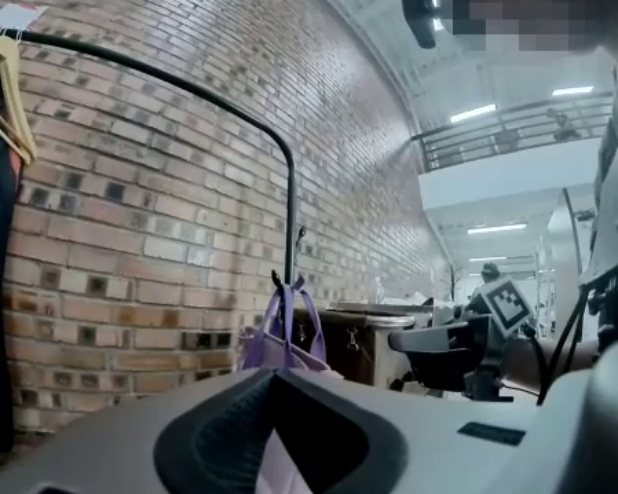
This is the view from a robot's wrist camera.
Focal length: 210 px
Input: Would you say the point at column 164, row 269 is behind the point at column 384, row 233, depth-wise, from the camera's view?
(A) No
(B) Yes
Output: (A)
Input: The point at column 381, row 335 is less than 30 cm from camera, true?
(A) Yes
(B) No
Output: (B)
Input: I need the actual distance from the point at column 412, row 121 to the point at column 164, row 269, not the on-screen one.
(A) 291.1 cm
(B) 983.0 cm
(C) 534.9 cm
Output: (C)
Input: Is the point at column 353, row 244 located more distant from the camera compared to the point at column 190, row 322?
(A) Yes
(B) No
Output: (A)
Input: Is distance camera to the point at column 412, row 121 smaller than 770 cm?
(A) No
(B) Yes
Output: (B)
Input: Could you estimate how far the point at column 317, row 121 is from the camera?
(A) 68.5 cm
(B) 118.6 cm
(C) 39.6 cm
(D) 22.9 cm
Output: (B)
